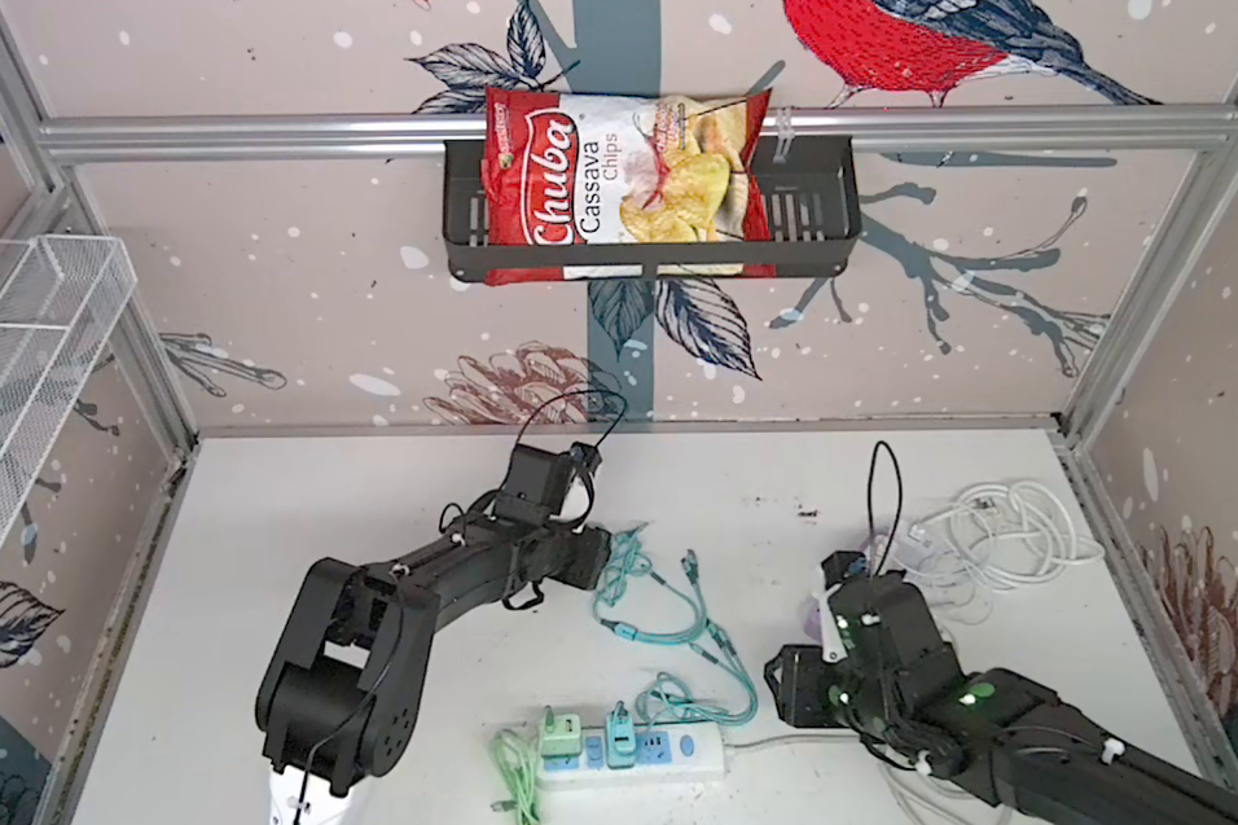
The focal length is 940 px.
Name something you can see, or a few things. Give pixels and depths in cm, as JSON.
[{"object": "green charger adapter", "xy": [562, 733], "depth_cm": 88.1}, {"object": "white blue power strip", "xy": [655, 749], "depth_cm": 91.7}, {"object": "teal charger adapter", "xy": [620, 728], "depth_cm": 88.1}, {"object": "red cassava chips bag", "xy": [582, 189], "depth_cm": 90.9}, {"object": "green charging cable", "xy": [521, 767], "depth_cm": 90.6}]
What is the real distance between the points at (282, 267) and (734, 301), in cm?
54.8
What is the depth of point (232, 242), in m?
1.09
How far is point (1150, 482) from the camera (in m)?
1.14
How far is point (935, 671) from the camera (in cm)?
66.9
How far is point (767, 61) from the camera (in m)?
0.95
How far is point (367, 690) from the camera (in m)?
0.61
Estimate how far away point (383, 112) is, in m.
0.98
